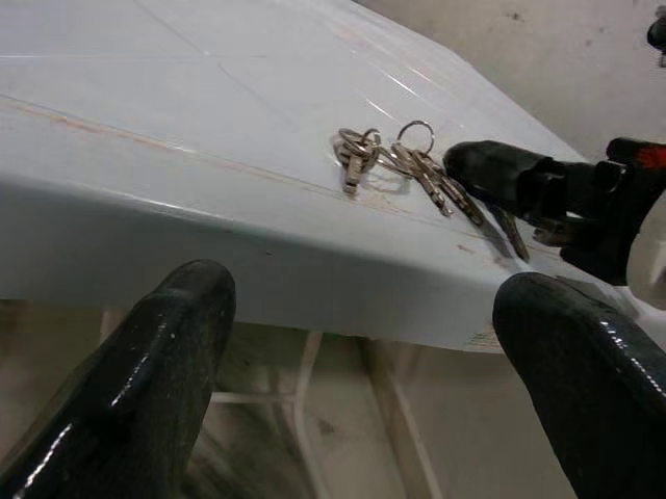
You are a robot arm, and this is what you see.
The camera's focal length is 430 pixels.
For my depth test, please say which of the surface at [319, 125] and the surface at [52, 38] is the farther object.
the surface at [319, 125]

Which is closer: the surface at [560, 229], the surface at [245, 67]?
the surface at [560, 229]

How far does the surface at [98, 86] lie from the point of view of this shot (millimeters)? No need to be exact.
145 mm

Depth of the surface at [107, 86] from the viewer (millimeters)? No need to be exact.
147 mm

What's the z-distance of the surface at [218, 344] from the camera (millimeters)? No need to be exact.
88 mm

